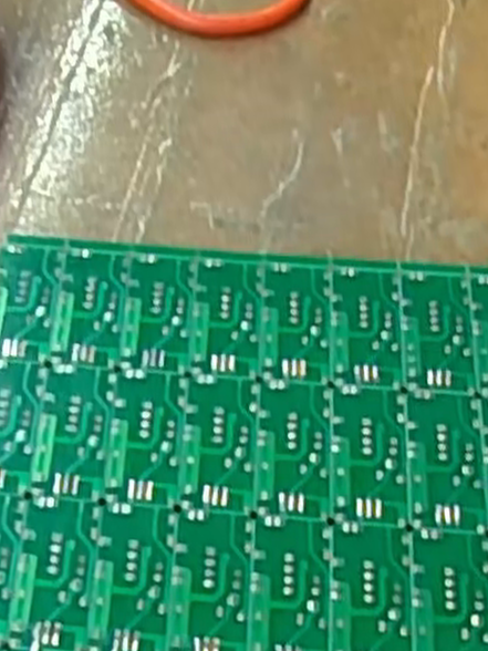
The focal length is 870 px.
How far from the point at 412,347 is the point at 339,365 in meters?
0.021

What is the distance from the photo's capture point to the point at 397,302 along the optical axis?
254 mm

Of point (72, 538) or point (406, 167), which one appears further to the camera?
point (406, 167)

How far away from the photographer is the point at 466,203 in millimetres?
285

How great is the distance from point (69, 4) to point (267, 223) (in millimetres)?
117

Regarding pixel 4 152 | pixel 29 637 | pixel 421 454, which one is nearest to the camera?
pixel 29 637

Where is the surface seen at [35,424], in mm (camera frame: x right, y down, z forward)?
(-56, 27, 234)

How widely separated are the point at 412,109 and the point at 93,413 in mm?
151

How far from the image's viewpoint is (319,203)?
28.4cm

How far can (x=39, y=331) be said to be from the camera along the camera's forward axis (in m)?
0.244

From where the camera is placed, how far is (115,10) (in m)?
0.311

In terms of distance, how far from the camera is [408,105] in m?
0.299

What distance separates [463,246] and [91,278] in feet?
0.381

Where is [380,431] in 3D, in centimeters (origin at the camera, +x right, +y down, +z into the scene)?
(3.6, 2.8, 23.8)

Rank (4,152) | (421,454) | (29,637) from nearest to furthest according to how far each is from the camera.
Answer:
1. (29,637)
2. (421,454)
3. (4,152)

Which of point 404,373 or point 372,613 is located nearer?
point 372,613

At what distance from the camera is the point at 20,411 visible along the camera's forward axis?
23.5 cm

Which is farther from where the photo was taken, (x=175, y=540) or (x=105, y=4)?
(x=105, y=4)

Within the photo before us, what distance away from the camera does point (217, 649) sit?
0.711 feet

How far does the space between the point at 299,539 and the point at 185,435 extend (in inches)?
1.54

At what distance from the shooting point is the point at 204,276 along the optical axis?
254 millimetres

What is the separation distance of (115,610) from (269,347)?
80mm

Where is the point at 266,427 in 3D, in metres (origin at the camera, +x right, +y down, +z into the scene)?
(0.006, 0.027, 0.237)
